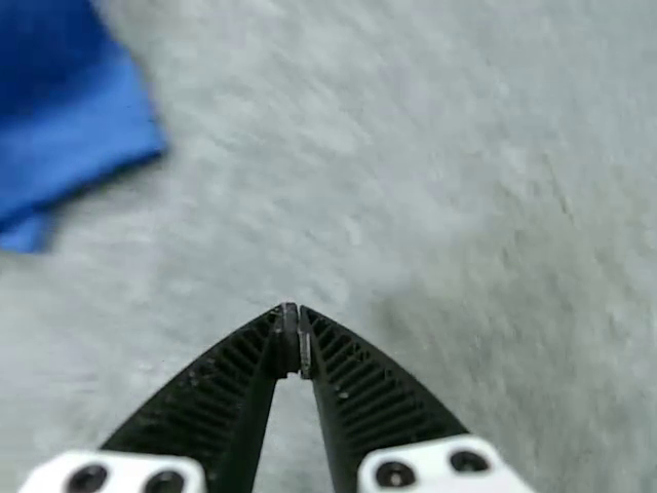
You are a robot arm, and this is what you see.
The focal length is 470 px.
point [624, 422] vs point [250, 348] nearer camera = Point [250, 348].
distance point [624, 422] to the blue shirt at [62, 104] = 10.7 in.
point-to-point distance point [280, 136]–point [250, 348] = 4.8 in.
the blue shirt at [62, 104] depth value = 8.1 in.
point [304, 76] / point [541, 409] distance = 6.9 in.
